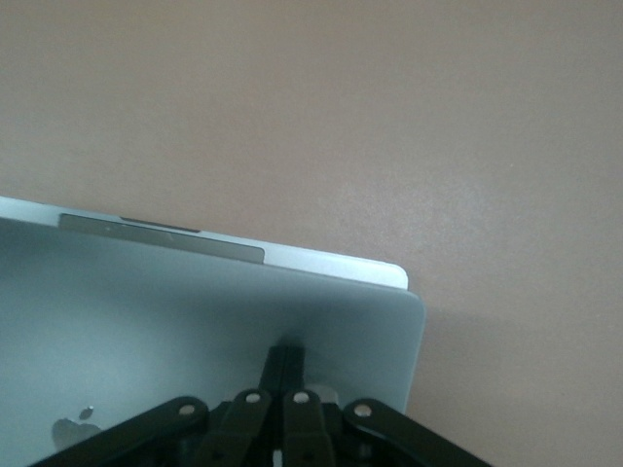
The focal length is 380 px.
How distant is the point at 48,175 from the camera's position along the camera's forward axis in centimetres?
24.8

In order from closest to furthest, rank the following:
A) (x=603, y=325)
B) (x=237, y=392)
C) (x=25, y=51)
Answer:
(x=237, y=392) → (x=603, y=325) → (x=25, y=51)

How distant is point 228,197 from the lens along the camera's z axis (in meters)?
0.23

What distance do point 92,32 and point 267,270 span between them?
22.4 cm

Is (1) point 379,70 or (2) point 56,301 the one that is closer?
(2) point 56,301

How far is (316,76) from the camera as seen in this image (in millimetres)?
238

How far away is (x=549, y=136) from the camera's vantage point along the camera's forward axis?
0.22 metres

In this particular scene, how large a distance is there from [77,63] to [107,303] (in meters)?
0.18

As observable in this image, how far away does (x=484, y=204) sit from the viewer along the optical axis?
0.22 metres

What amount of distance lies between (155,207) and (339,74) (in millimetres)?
144

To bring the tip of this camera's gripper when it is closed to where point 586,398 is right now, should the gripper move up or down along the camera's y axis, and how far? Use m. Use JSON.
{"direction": "down", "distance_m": 0.030}

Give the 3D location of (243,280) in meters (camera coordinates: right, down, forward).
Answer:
(-0.030, 0.020, 0.163)

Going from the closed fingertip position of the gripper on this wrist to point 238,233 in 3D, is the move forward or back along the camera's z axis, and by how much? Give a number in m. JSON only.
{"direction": "forward", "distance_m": 0.068}

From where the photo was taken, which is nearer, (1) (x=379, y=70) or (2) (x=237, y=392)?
(2) (x=237, y=392)

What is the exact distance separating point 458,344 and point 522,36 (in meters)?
0.19

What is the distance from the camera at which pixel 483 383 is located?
210 millimetres

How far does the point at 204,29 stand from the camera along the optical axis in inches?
9.79

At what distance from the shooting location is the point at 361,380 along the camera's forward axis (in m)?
0.16

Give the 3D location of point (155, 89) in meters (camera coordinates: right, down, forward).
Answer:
(-0.105, -0.096, 0.247)

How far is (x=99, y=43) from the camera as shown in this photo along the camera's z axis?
25.5 cm

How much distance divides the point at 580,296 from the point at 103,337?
249 mm

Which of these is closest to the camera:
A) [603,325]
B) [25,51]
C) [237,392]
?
[237,392]

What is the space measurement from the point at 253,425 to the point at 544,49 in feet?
0.85

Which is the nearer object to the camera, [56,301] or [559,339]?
[56,301]

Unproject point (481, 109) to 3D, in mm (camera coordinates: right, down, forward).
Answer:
(101, -76, 226)

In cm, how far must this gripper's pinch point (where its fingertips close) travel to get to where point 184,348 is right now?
4.7

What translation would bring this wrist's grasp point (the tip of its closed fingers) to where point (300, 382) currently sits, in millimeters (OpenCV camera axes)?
(6, -9, -34)
